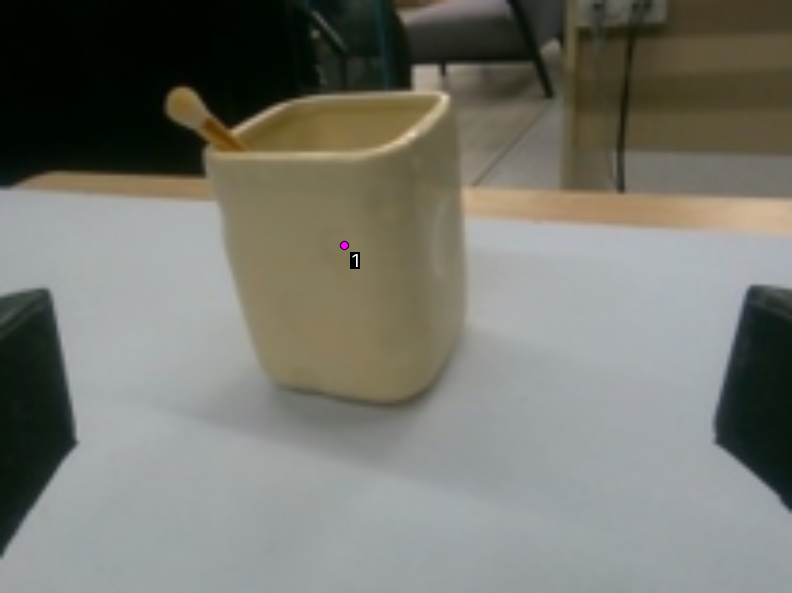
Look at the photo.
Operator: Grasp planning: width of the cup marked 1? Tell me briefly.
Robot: Best guess: 9.4 centimetres.
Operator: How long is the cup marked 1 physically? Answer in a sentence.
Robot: It's about 13.6 centimetres long.
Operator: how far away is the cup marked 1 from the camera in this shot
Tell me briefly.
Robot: 23.4 centimetres, roughly.
